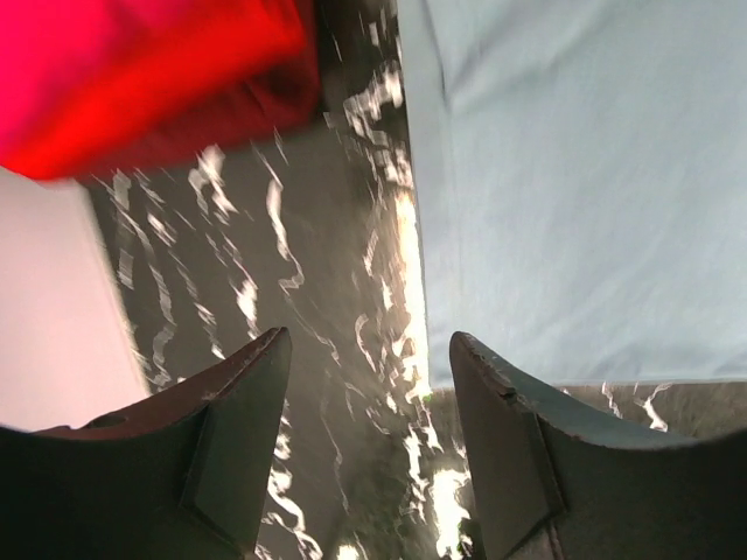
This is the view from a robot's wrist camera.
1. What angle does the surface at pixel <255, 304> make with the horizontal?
roughly 0 deg
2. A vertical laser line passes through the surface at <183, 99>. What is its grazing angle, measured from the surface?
roughly 13 deg
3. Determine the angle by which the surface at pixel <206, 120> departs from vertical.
roughly 77 deg
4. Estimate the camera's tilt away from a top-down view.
roughly 23 deg
